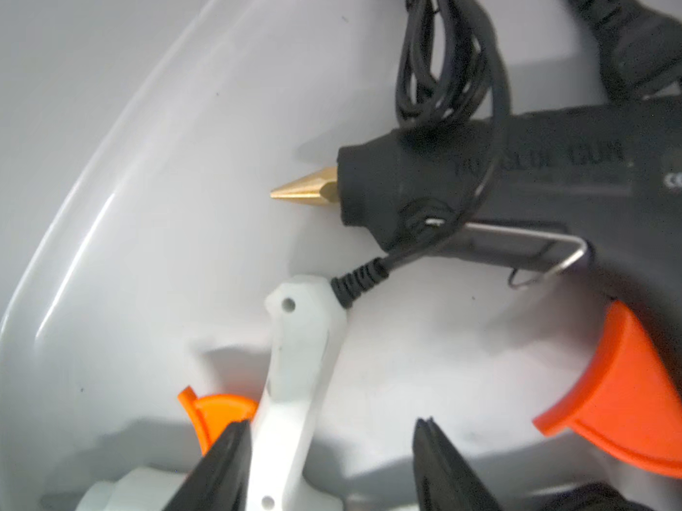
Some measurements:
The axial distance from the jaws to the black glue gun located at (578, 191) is 2 cm.
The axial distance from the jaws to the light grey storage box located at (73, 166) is 6 cm.
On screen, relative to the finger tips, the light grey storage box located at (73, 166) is higher.
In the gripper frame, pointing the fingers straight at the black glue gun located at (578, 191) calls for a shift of 6 cm right and 6 cm up.
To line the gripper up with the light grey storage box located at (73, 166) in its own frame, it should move 10 cm left and 6 cm up.
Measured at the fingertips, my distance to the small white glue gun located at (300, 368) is 2 cm.
